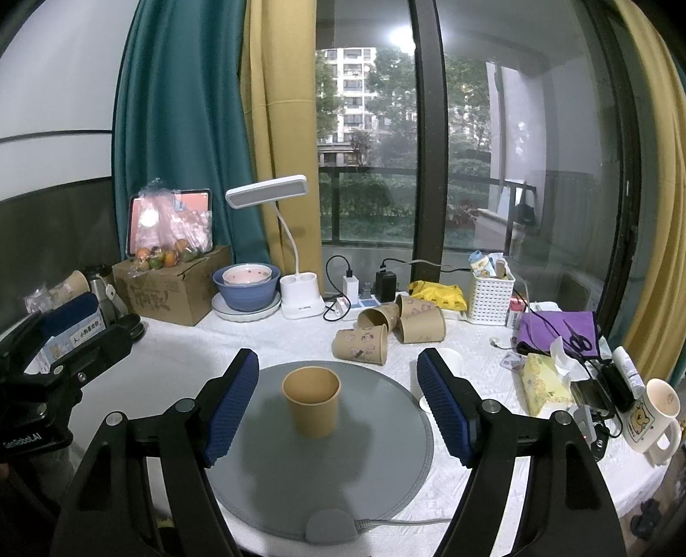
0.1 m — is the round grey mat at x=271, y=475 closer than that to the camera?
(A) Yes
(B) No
B
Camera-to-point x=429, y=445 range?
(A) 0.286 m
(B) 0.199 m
A
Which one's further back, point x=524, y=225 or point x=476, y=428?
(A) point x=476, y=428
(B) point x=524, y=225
B
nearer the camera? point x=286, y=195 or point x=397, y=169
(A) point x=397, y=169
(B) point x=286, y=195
B
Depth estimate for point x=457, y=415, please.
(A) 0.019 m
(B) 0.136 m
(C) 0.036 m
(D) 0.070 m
D
